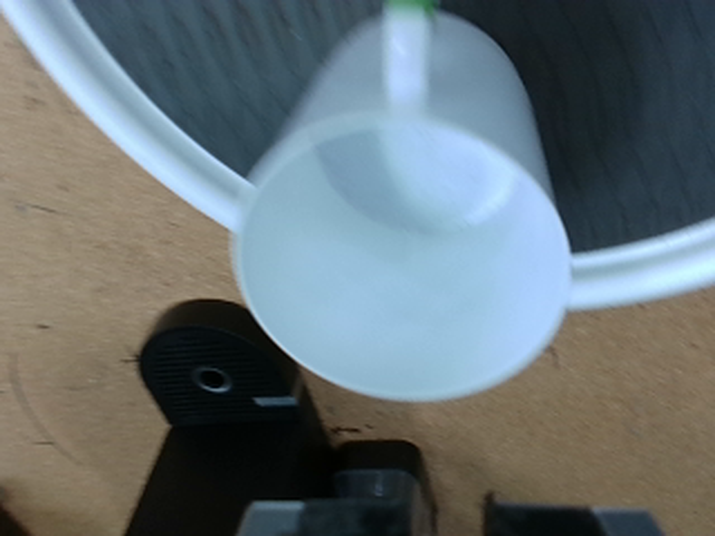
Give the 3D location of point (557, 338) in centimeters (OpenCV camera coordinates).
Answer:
(13.7, 5.2, 49.7)

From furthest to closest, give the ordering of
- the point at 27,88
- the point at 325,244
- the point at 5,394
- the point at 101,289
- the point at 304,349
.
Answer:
the point at 5,394, the point at 101,289, the point at 27,88, the point at 325,244, the point at 304,349

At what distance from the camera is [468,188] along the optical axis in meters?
0.21

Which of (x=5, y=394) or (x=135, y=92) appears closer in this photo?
(x=135, y=92)

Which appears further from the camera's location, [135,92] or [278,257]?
[135,92]

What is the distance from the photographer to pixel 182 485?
1.725 ft

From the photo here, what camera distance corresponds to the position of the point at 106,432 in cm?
65.1

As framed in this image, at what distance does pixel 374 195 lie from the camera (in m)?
0.21

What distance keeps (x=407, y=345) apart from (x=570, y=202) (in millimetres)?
82

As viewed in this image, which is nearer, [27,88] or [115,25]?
[115,25]

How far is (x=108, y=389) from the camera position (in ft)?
2.00

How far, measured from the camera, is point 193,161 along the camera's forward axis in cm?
22.7

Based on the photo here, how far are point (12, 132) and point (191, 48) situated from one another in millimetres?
301

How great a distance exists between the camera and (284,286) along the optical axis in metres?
0.17

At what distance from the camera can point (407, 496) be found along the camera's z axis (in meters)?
0.57

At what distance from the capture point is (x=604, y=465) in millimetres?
577

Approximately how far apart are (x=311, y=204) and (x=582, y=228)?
0.304 feet

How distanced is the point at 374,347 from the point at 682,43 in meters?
0.12

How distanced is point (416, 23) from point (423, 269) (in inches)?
3.73

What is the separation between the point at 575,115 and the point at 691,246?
0.06 meters

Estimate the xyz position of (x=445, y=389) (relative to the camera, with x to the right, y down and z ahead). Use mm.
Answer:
(18, 30, 164)

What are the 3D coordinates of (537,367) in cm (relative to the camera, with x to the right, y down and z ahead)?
(12.7, 7.6, 51.8)

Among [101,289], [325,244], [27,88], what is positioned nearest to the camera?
[325,244]
